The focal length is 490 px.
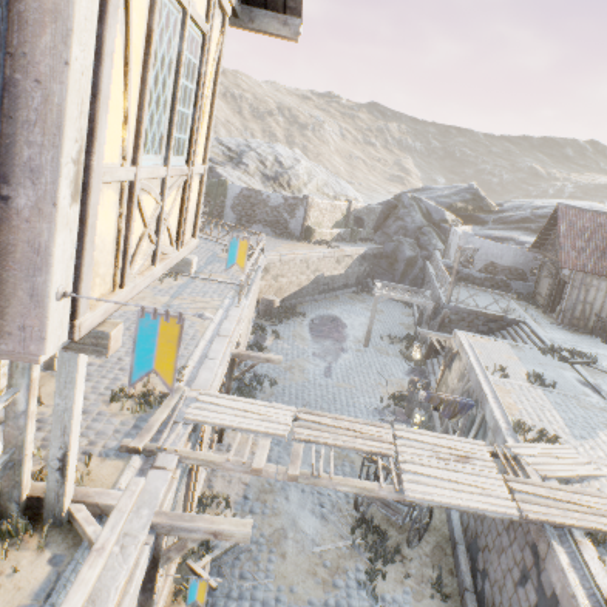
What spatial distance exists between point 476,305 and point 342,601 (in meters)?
16.6

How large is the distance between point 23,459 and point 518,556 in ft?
28.7

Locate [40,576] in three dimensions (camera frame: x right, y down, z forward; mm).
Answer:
(-3078, 3226, 6471)

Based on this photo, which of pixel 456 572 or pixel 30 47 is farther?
pixel 456 572

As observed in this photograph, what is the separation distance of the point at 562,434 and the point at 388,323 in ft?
61.7

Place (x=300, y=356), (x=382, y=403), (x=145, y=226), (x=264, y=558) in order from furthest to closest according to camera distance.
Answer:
(x=300, y=356) > (x=382, y=403) > (x=264, y=558) > (x=145, y=226)

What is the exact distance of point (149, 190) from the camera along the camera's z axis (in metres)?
4.26

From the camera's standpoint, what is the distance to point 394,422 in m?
18.6

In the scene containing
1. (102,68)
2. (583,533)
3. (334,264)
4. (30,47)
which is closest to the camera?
(30,47)

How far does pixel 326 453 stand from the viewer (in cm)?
1595

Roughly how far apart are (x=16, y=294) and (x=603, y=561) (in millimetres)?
9057

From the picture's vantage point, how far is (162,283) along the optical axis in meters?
19.1

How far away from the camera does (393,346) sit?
2683 cm

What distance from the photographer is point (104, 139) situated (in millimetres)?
3066

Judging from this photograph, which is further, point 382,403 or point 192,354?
point 382,403

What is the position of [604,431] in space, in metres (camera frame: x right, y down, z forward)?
(8.17, 3.45, 12.86)

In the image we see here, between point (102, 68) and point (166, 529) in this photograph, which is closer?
point (102, 68)

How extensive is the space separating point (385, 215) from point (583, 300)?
21407 mm

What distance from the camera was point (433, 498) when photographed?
8.51 metres

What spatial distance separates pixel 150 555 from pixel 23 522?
166cm

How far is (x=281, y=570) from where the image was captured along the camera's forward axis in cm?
1132

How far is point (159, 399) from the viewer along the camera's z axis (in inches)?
421

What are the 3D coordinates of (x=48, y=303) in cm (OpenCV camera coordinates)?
(-141, -1, 294)
